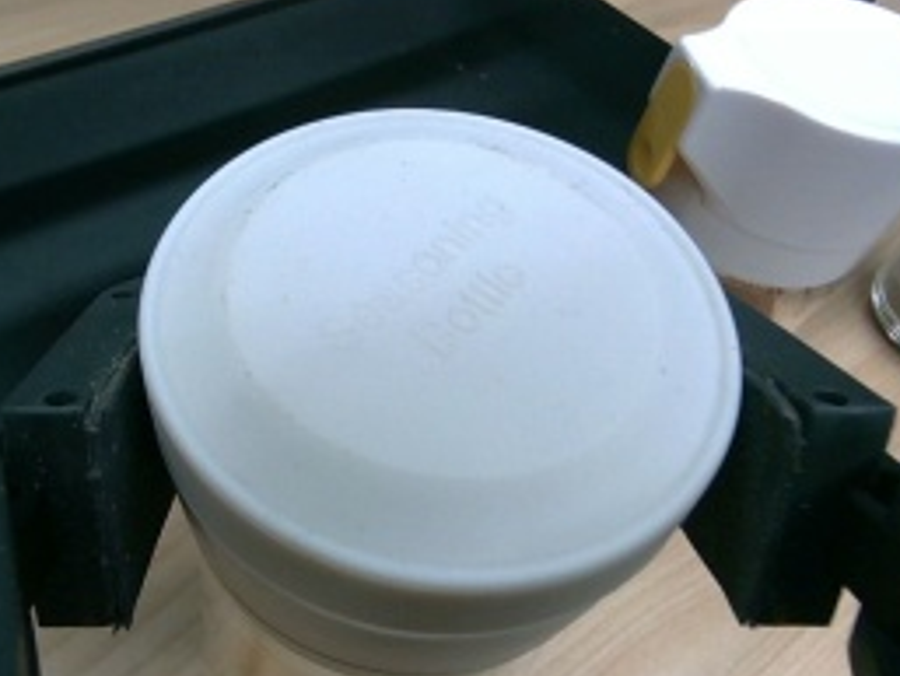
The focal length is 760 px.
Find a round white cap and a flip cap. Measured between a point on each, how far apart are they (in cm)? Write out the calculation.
Round white cap: at (439, 352), depth ≈ 7.3 cm
Flip cap: at (828, 127), depth ≈ 15.8 cm
Difference in the image plane ≈ 10.2 cm
Depth difference = 15.8 - 7.3 = 8.5 cm
Distance = √(difference in the image plane² + depth difference²) = √(10.2² + 8.5²) = 13.3 cm
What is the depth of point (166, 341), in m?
0.075
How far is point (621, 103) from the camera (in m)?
0.353
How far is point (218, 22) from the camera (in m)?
0.367
